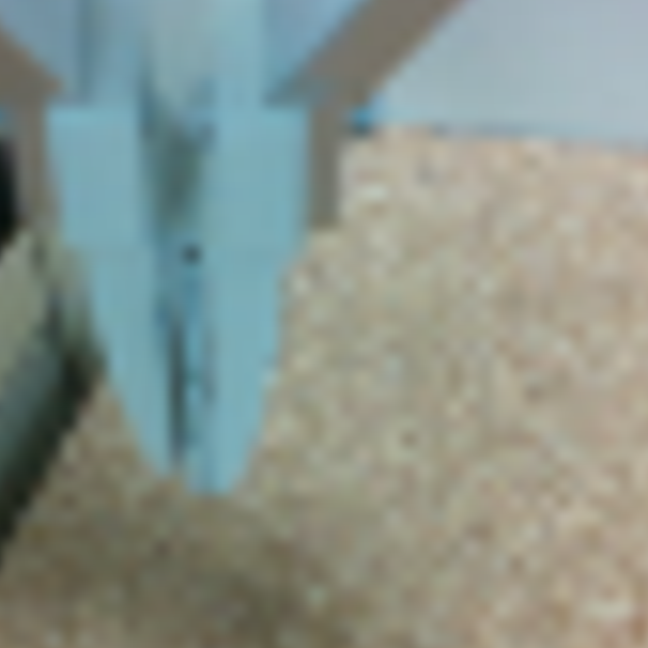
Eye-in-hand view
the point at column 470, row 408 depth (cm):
35.6
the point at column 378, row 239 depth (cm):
39.8
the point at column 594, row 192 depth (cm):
40.2
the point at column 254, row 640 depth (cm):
31.8
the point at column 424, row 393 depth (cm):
36.0
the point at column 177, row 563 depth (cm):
33.3
